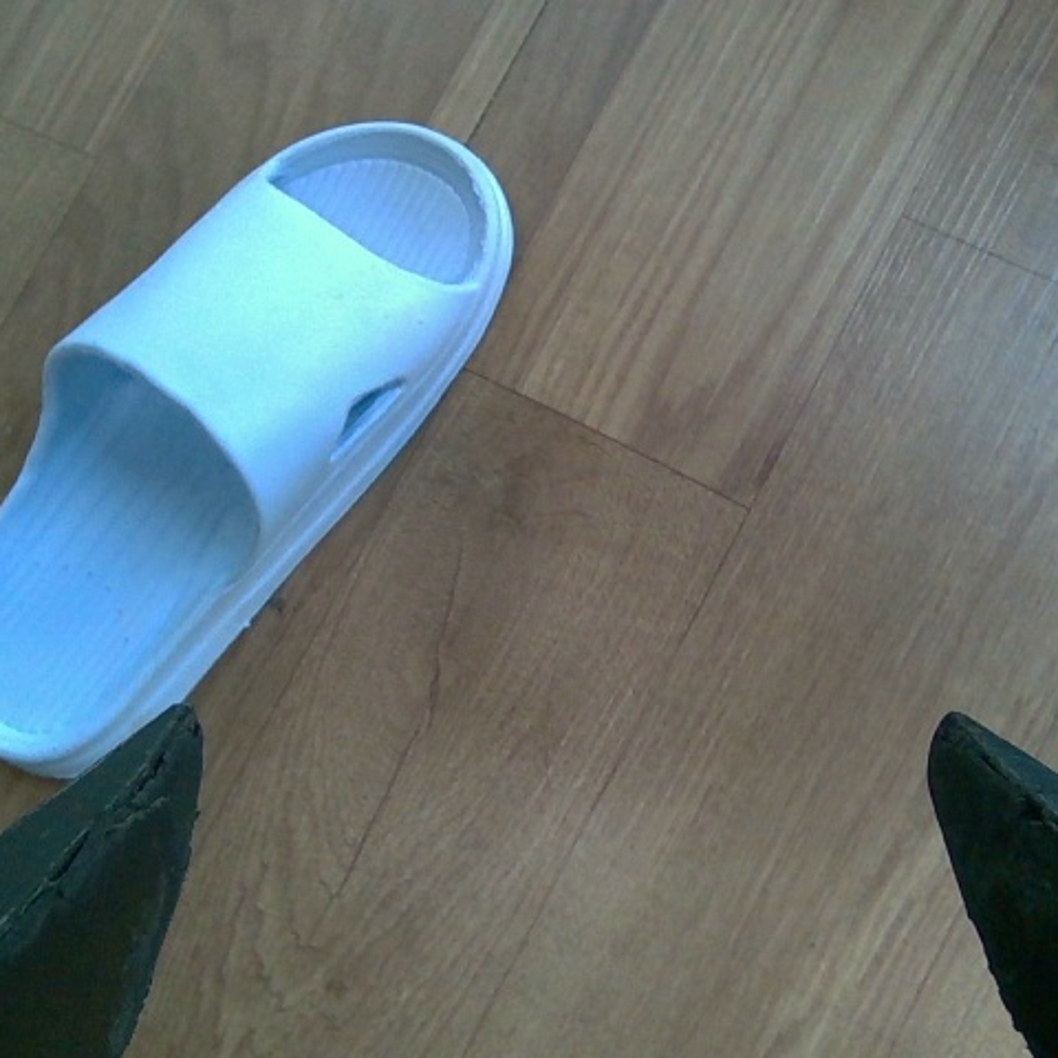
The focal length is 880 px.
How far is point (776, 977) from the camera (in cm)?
25.3
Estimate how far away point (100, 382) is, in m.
0.273
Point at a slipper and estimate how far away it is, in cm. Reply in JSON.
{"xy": [225, 406], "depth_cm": 23.1}
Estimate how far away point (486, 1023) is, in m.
0.261
